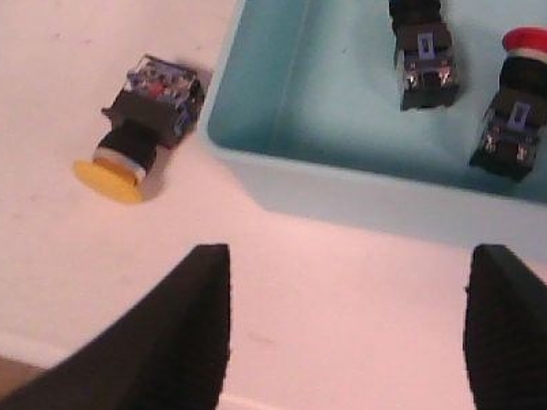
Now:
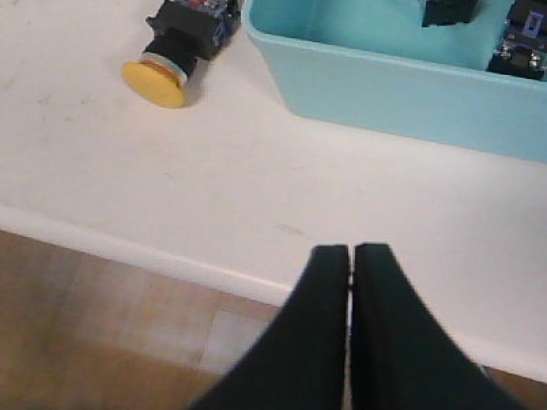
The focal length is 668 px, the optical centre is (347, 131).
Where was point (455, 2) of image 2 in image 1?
[435, 89]
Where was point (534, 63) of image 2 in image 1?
[520, 157]
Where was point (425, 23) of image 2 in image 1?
[403, 107]
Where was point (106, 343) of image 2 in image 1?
hidden
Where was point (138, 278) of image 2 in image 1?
hidden
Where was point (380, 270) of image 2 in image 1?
on the gripper
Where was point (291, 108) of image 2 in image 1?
[260, 205]
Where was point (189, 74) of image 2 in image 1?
[148, 168]
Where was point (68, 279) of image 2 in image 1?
hidden
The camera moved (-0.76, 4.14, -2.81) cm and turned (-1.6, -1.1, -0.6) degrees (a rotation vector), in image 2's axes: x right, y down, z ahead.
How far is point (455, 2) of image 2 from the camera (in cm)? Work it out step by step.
Same point in image 1: (435, 89)
Lens distortion: small
Without the rotation = (435, 89) rotated by (1.6, 1.1, 0.6) degrees = (449, 71)
Parallax in y = 71 - 2 = 69 px
Pixels from centre = 71 - 131 = -60 px
Depth = (focal length × move down - pixels from centre × move ahead) / parallax = (668 × 4.14 - (-60) × (-2.81)) / 69 = (2765.52 - 168.6) / 69 = 2596.92 / 69 = 37.6 cm
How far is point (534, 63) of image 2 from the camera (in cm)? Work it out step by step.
Same point in image 1: (520, 157)
Lens distortion: small
Without the rotation = (520, 157) rotated by (1.6, 1.1, 0.6) degrees = (533, 140)
Parallax in y = 140 - 63 = 77 px
Pixels from centre = 140 - 131 = 9 px
Depth = (focal length × move down - pixels from centre × move ahead) / parallax = (668 × 4.14 - 9 × (-2.81)) / 77 = (2765.52 - (-25.29)) / 77 = 2790.81 / 77 = 36.2 cm
